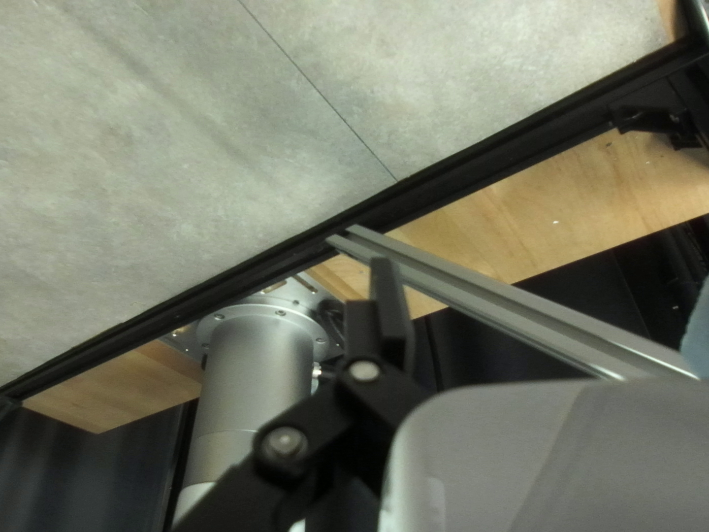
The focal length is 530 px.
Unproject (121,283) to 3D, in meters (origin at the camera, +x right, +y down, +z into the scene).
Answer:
(-0.199, 0.015, 0.441)

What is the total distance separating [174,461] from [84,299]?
467 mm

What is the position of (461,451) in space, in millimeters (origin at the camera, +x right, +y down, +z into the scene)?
(15, 26, 75)

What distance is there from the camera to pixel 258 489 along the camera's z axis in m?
0.095

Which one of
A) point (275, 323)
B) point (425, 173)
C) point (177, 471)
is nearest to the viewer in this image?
point (425, 173)

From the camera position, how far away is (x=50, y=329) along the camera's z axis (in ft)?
1.632

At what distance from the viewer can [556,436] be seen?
0.076 meters

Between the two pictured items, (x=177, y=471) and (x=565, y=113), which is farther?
(x=177, y=471)

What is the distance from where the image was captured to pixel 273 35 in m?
0.275

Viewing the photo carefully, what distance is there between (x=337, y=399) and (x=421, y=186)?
0.253 metres

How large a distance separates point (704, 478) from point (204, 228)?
0.359m

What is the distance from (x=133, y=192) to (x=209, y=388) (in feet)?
0.560

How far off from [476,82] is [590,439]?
0.845 ft

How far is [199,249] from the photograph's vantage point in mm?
406

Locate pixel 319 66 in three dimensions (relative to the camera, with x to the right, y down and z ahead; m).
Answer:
(-0.019, -0.109, 0.289)

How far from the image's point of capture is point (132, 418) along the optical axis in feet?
2.172

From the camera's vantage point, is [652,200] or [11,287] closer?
[652,200]

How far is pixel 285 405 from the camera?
422mm

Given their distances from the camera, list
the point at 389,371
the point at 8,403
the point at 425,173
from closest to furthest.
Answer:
the point at 389,371 < the point at 425,173 < the point at 8,403

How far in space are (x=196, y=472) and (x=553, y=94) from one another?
34.6 cm

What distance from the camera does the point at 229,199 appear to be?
36.6cm

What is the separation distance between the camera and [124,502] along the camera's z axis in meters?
0.734

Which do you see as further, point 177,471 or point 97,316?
point 177,471
